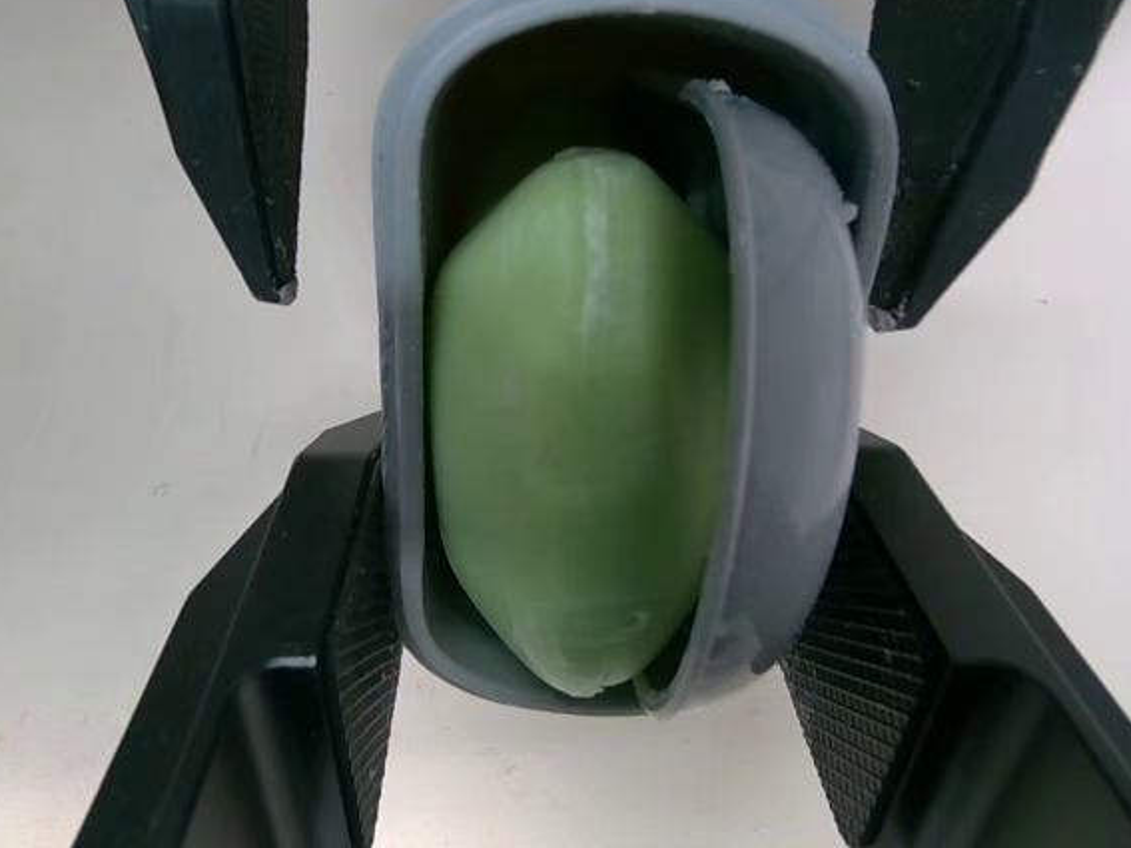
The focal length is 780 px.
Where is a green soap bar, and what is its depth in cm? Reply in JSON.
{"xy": [581, 308], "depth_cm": 5.4}
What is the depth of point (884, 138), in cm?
6.9
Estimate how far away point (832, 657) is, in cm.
7.0
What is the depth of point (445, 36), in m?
0.061
